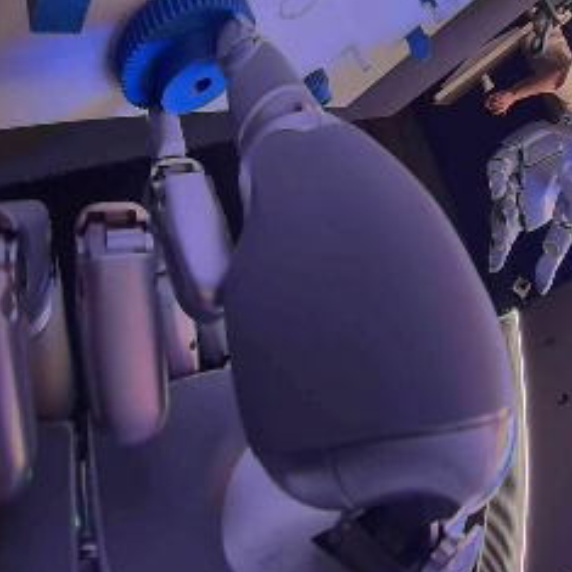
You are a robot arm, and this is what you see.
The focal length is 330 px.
In this image, is pixel [79, 154] over 0.4 m away from the camera? Yes or no?
no
Which object, the gear at [183, 47] or pixel [105, 115], has more distance to the camera?
pixel [105, 115]
I'd like the distance from the camera to pixel [315, 10].
0.145 m
Nearer to camera: pixel [324, 15], or pixel [393, 30]?
pixel [324, 15]
